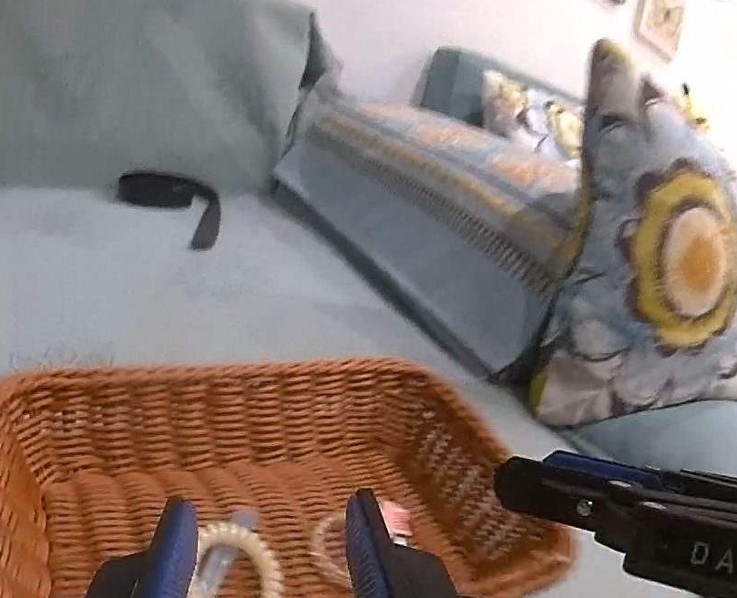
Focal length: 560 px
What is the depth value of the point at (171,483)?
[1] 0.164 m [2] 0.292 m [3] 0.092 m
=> 2
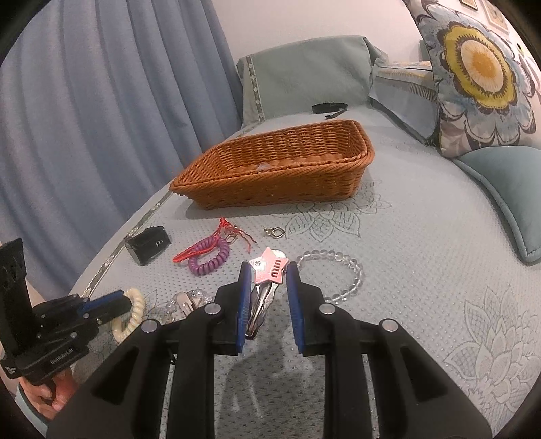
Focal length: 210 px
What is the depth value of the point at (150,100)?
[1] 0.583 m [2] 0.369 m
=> 1
